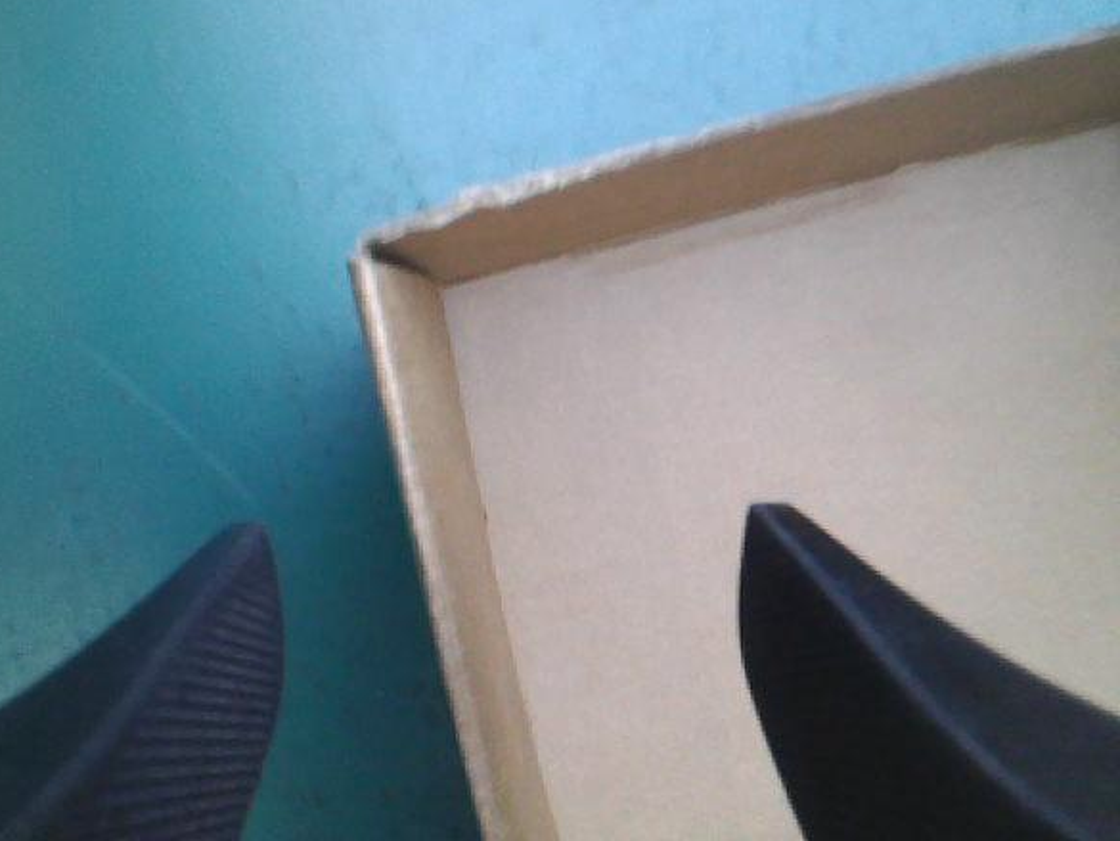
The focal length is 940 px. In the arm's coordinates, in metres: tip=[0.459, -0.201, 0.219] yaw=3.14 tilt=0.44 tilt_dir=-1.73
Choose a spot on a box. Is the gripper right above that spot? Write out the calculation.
Box: pixel (759, 384)
Going straight down, the gripper lands at: (473, 491)
Gap right in the picture: about 0.082 m
Gap up in the picture: about 0.025 m
Picture right, in the arm's axes = (cos(yaw), sin(yaw)) = (cos(3.14), sin(3.14)) = (-1.000, 0.002)
Picture up, in the arm's axes = (-sin(yaw), cos(yaw)) = (-0.002, -1.000)
Move = gap right * picture right + gap up * picture up = 0.082 * (-1.000, 0.002) + 0.025 * (-0.002, -1.000) = (-0.082, -0.025) m
Goal = tip + move = (0.459, -0.201) + (-0.082, -0.025) = (0.377, -0.226) m
Distance to move = sqrt((-0.082)^2 + (-0.025)^2) = 0.086 m
Lined up (within 0.02 m)? 0.086 >= 0.02, so no
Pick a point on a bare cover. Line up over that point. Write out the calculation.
Bare cover: pixel (661, 420)
Going straight down, the gripper lands at: (473, 491)
Gap right in the picture: about 0.054 m
Gap up in the picture: about 0.015 m
Picture right, in the arm's axes = (cos(yaw), sin(yaw)) = (cos(3.14), sin(3.14)) = (-1.000, 0.002)
Picture up, in the arm's axes = (-sin(yaw), cos(yaw)) = (-0.002, -1.000)
Move = gap right * picture right + gap up * picture up = 0.054 * (-1.000, 0.002) + 0.015 * (-0.002, -1.000) = (-0.054, -0.015) m
Goal = tip + move = (0.459, -0.201) + (-0.054, -0.015) = (0.405, -0.216) m
Distance to move = sqrt((-0.054)^2 + (-0.015)^2) = 0.056 m
Already lined up (within 0.02 m)? 0.056 >= 0.02, so no
